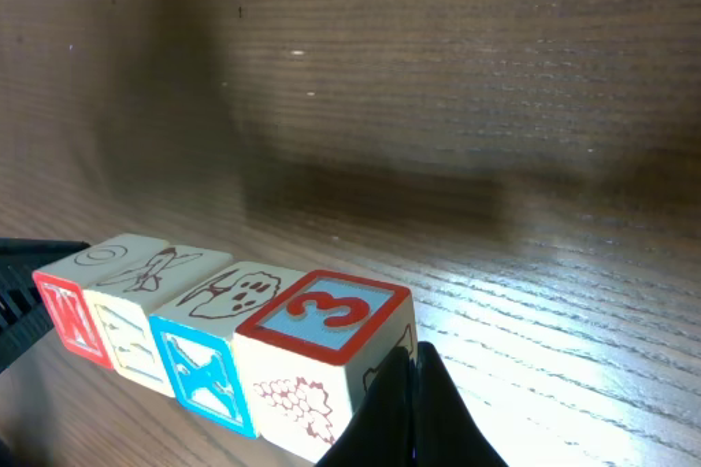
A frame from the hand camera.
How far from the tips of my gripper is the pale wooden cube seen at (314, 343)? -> It measures 2.0 centimetres.
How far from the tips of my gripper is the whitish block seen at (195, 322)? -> It measures 5.1 centimetres.
